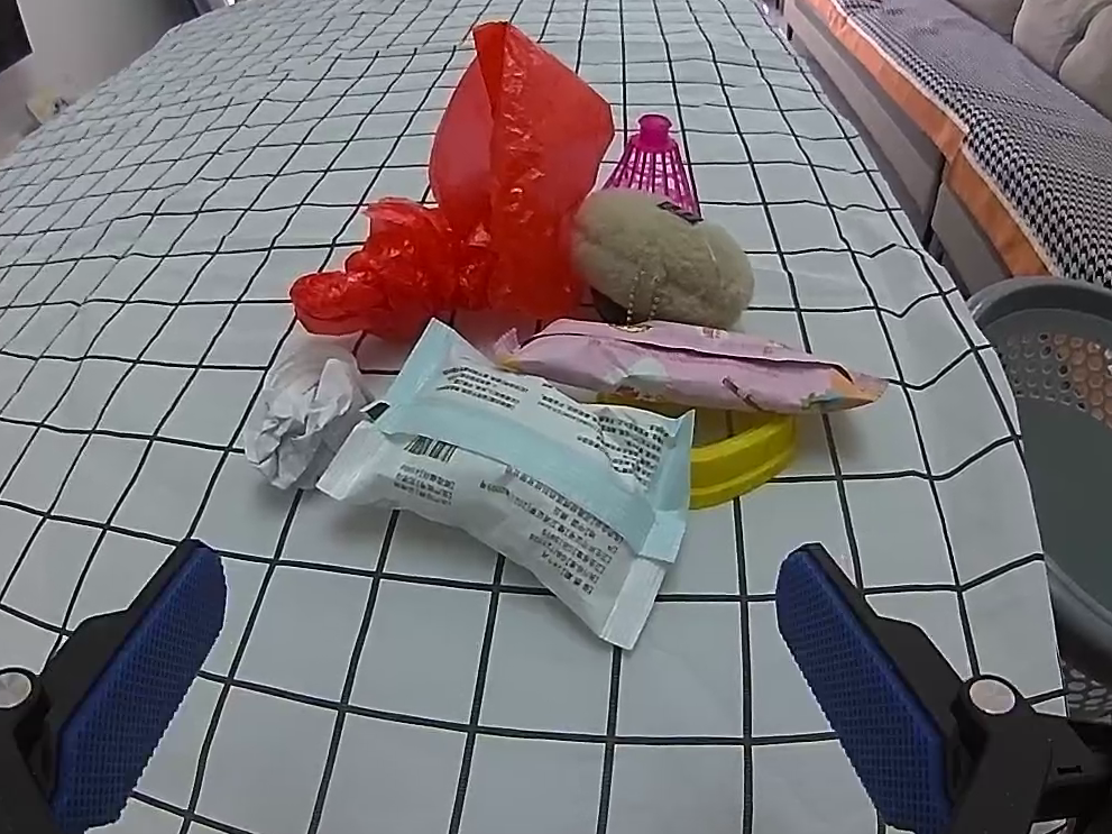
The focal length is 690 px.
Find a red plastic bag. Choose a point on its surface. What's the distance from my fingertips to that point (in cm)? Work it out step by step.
Where the fingertips would meet: pixel (503, 533), depth ≈ 13.1 cm
Red plastic bag: pixel (523, 137), depth ≈ 24.7 cm
Forward = object depth - fingertip depth = 24.7 - 13.1 = 11.6 cm
Right of the fingertips ≈ 0.7 cm
Down from the fingertips ≈ -11.5 cm
Total distance = sqrt(forward^2 + right^2 + down^2) = sqrt(11.6^2 + 0.7^2 + (-11.5)^2) = 16.3 cm
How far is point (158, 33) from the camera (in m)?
1.883
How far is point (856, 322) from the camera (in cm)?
28.0
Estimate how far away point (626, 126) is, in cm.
44.7
